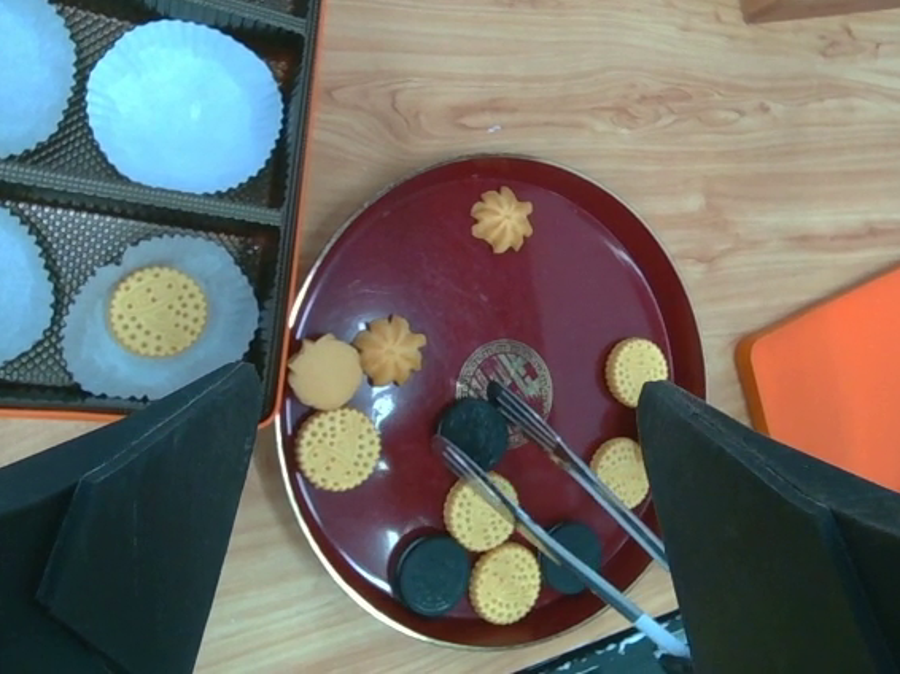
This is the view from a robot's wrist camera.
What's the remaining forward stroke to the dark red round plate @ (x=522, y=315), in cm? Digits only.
20.2

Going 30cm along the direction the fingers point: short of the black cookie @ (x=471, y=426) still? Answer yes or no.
no

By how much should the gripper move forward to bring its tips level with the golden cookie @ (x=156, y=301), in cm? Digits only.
14.0

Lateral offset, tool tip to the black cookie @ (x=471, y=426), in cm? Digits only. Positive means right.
1.3

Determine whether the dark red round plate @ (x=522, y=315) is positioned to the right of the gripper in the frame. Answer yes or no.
yes

